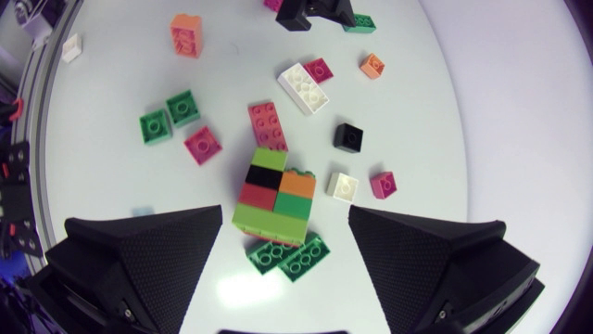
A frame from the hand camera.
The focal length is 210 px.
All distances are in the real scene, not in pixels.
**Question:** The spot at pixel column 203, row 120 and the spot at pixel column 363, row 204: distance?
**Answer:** Approximately 24.7 cm

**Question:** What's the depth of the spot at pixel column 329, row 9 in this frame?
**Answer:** Approximately 13.7 cm

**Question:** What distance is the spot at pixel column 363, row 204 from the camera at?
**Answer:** Approximately 29.2 cm

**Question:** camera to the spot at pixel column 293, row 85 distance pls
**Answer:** Approximately 25.3 cm

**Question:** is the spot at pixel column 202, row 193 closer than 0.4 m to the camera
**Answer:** Yes

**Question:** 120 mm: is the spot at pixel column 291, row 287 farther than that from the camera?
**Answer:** Yes

